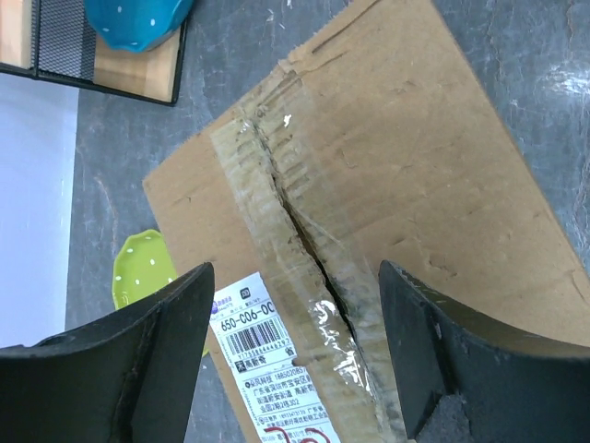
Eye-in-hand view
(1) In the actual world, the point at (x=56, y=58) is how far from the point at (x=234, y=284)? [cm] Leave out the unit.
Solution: 52.2
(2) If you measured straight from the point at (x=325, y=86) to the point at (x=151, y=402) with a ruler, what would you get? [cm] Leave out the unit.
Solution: 13.1
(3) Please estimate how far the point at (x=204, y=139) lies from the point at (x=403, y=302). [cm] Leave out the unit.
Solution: 13.5
